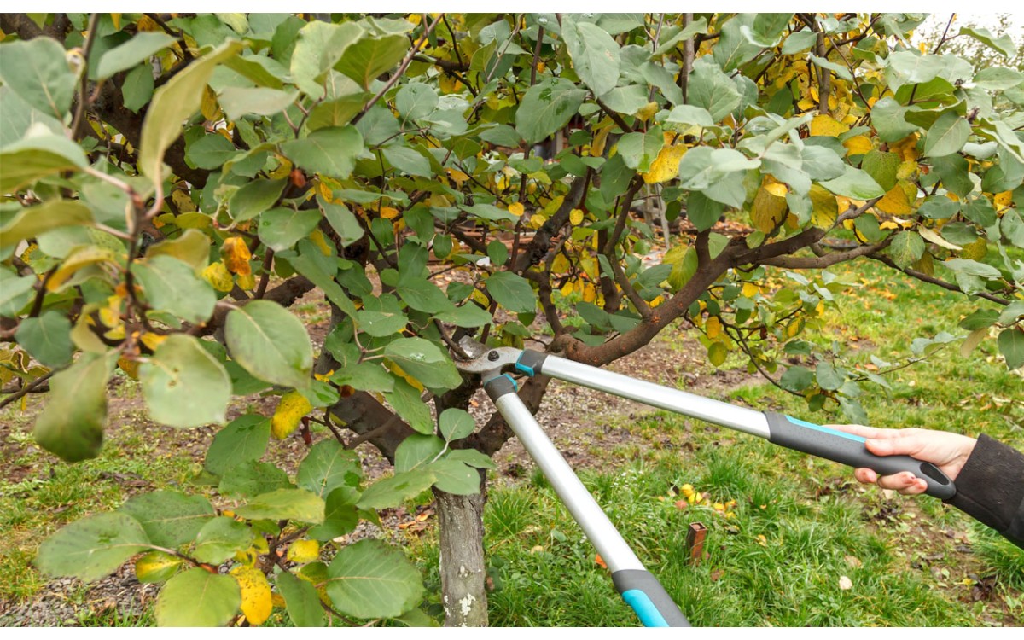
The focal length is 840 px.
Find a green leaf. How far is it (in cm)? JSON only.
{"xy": [176, 107], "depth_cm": 55.7}
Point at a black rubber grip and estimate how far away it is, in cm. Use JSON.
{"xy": [851, 452], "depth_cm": 106.0}
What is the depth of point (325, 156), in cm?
68.0
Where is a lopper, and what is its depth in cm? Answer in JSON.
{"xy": [665, 399], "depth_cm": 104.8}
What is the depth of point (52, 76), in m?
0.59
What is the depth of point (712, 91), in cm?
86.5
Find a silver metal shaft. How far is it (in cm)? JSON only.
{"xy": [659, 396], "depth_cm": 105.3}
